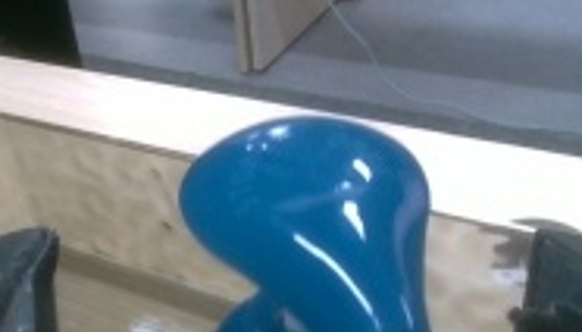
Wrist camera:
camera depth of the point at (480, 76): 1799 millimeters
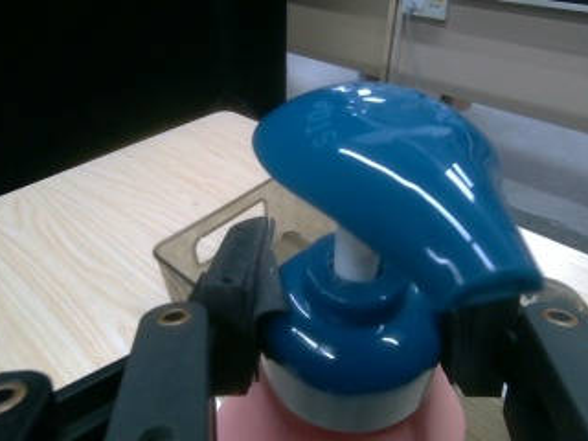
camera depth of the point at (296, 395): 78 millimeters
